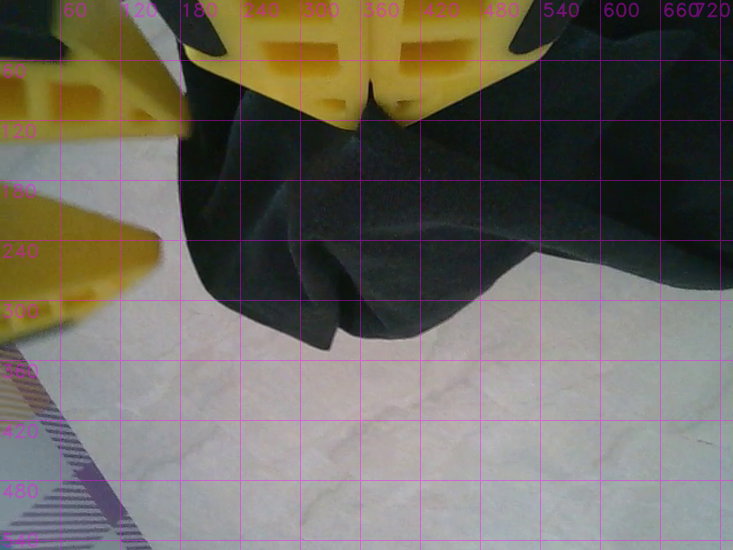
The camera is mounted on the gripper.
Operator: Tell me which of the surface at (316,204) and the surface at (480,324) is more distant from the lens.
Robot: the surface at (480,324)
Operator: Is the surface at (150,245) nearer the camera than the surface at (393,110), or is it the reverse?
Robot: the surface at (393,110)
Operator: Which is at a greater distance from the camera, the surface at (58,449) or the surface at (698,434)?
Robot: the surface at (58,449)
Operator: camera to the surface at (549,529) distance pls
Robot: 0.348 m
